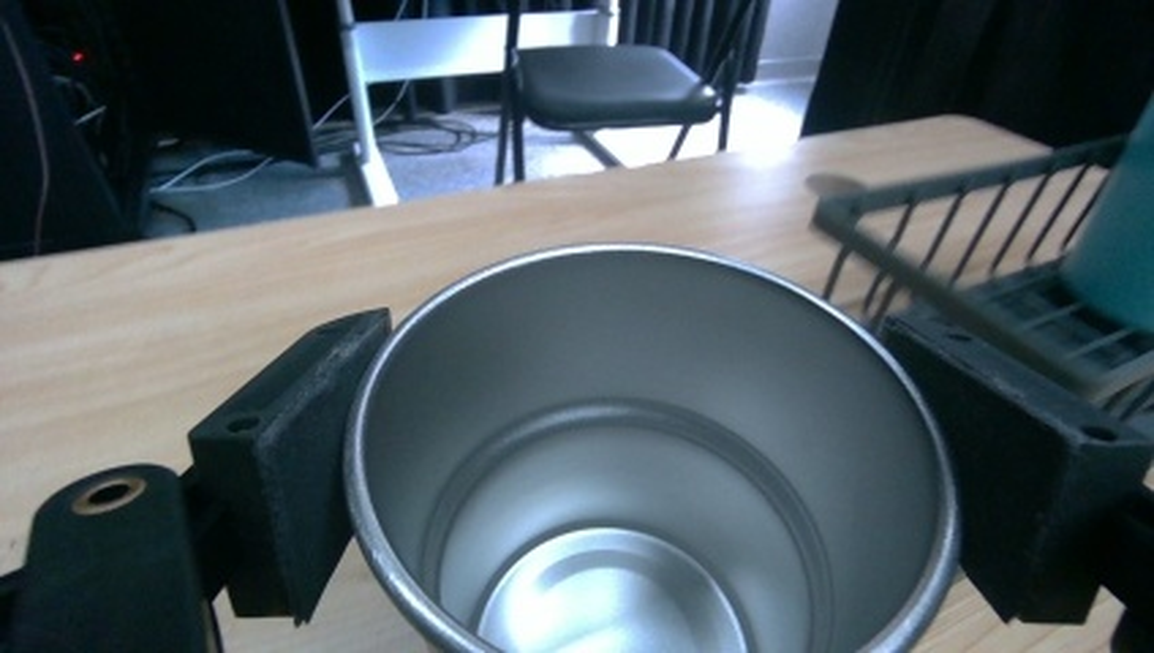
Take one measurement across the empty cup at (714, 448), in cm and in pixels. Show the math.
Real size ≈ 7.4 cm
Opposite edges: (347, 448), (943, 448)
Size in the image = 943 − 347 = 596 px
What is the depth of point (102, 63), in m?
1.449
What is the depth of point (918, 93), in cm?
142.3
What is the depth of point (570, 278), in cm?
9.9
